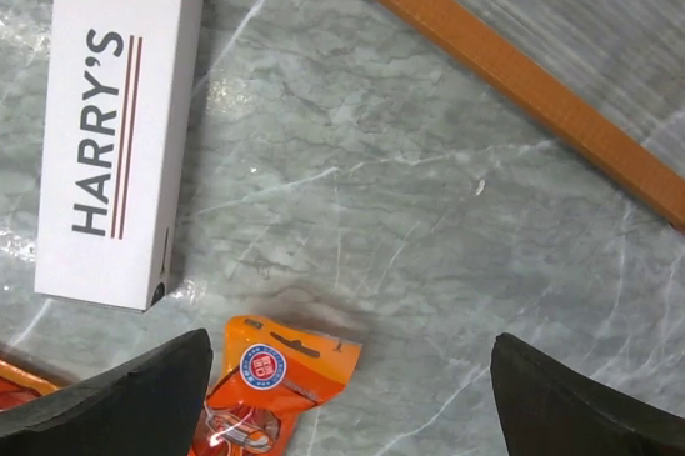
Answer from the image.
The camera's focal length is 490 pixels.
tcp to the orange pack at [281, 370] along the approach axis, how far 55 millimeters more.
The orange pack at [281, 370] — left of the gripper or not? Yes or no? Yes
